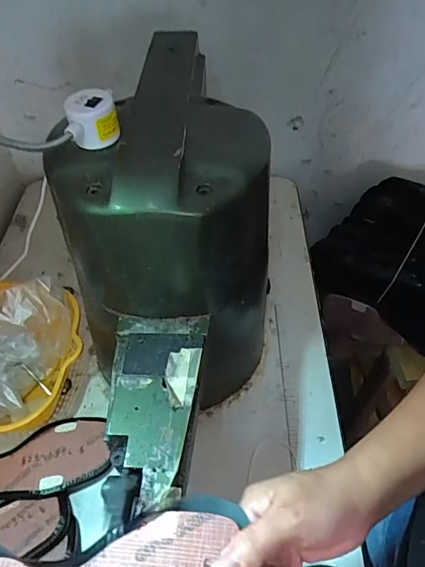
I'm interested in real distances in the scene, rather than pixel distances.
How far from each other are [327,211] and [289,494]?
74.0 centimetres

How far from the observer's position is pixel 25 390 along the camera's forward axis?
566mm

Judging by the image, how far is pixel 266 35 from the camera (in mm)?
649

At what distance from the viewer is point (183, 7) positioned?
2.164ft

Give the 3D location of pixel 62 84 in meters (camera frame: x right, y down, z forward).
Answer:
(-0.242, -0.320, 0.727)

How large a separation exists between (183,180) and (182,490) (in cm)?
23.8

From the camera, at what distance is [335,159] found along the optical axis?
0.85 metres

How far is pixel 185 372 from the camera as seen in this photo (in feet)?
1.29

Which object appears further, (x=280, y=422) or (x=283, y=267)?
(x=283, y=267)

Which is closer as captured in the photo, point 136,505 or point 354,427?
point 136,505

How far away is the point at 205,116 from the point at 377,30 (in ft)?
1.25

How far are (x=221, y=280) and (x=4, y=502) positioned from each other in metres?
0.34

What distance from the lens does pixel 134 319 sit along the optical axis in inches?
16.99

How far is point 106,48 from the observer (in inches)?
25.59

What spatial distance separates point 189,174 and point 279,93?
0.55m

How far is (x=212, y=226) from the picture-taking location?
1.186 ft

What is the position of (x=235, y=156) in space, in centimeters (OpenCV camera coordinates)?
(1.9, -10.6, 37.6)

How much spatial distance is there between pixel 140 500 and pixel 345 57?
2.140ft

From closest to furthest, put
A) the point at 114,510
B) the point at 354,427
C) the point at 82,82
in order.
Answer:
the point at 114,510 < the point at 82,82 < the point at 354,427

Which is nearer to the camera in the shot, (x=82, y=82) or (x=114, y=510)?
(x=114, y=510)

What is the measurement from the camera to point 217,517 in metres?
0.31

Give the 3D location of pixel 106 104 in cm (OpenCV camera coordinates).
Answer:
(-8.3, -14.0, 35.3)

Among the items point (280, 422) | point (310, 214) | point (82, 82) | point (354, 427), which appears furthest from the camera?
point (354, 427)
